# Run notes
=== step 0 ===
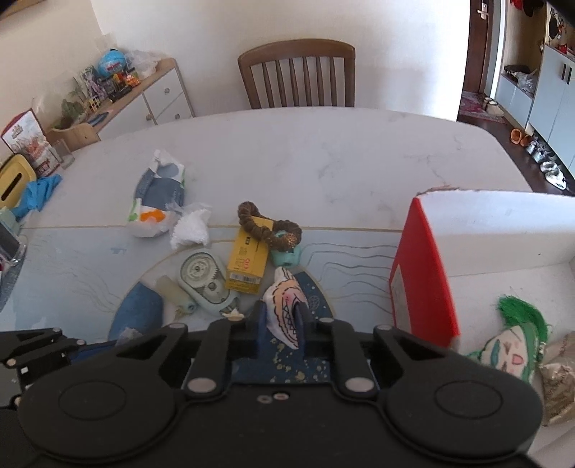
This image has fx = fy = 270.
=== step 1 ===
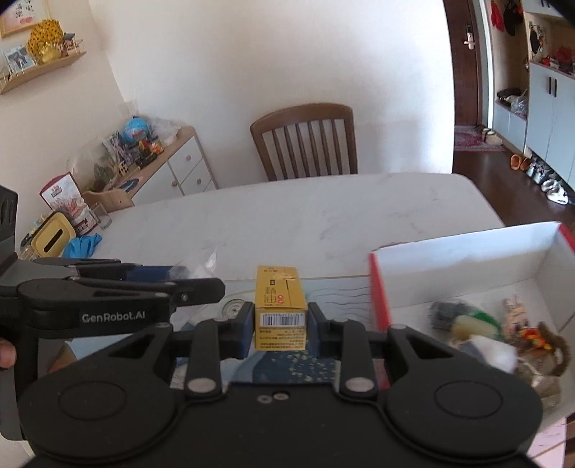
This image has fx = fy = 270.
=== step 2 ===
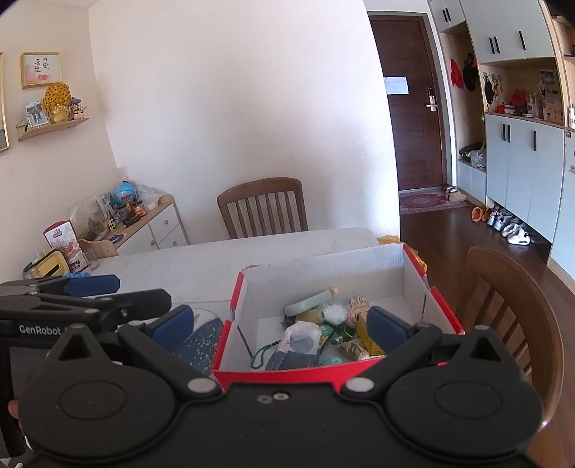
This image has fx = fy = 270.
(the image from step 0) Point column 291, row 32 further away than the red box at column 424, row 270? Yes
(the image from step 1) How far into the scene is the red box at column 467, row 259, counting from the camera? 25.6 cm or so.
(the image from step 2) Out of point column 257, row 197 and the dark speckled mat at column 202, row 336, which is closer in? The dark speckled mat at column 202, row 336 is nearer.
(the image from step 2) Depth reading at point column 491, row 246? Roughly 164.4 cm.
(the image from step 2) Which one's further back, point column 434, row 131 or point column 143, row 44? That's point column 434, row 131.
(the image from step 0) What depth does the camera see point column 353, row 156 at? 35.4 cm from the camera.
